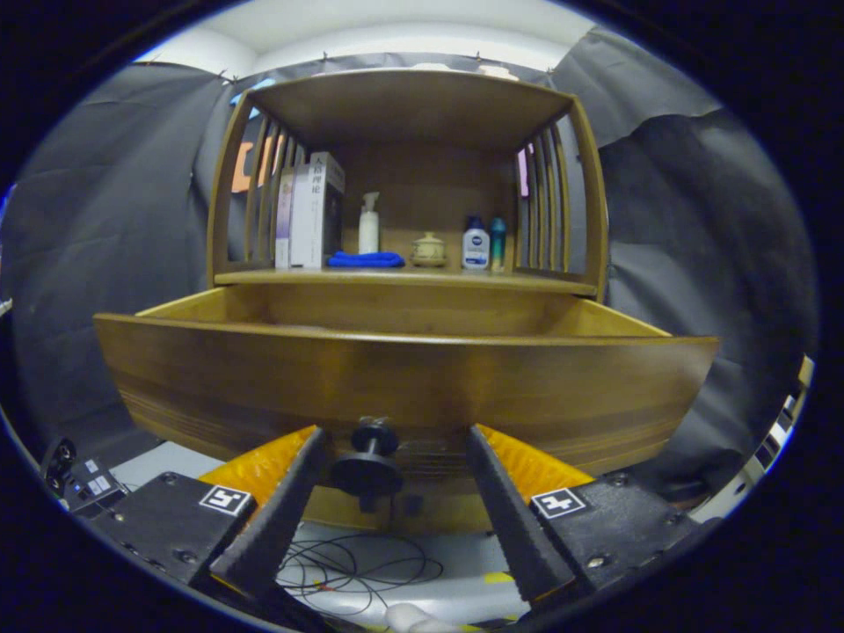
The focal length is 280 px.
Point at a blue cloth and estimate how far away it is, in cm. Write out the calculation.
Location: (378, 260)
Opposite edges: (331, 259), (402, 259)
Size in the image = 402 - 331 = 71 px
Real size ≈ 13.6 cm
Depth = focal length * real size / size in the image = 280 * 13.6 / 71 = 53.6 cm
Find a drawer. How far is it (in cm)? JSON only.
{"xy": [252, 361], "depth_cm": 13.9}
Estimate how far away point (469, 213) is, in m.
0.62
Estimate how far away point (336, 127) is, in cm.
47.0
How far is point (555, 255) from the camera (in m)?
0.45
